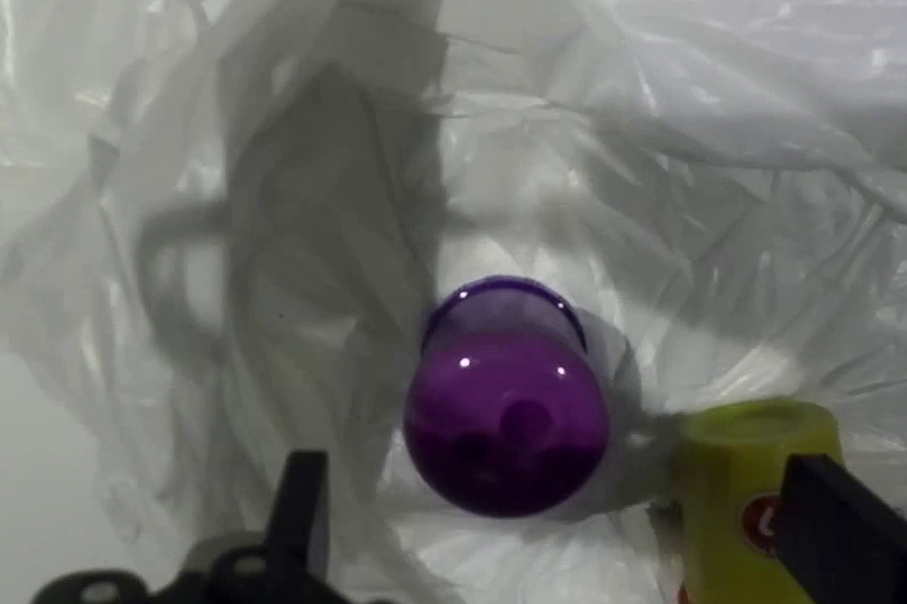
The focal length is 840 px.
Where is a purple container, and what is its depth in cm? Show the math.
Location: (503, 402)
Edge pixels: (403, 420), (594, 376)
Span in pixels = sqrt((594 - 403)^2 + (420 - 376)^2) = 196 px
True span ≈ 4.3 cm
Distance from the camera = focal length * true span / span in pixels = 840 * 4.3 / 196 = 18.4 cm
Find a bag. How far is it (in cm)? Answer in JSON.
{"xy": [743, 139], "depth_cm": 19.0}
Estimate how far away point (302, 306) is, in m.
0.238
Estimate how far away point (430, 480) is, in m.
0.193
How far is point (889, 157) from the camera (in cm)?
18.4
